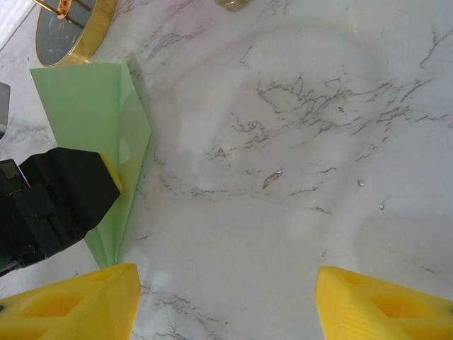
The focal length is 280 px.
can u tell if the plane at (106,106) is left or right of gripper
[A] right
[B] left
[B]
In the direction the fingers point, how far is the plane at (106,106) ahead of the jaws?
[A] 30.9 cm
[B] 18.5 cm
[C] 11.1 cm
[B]
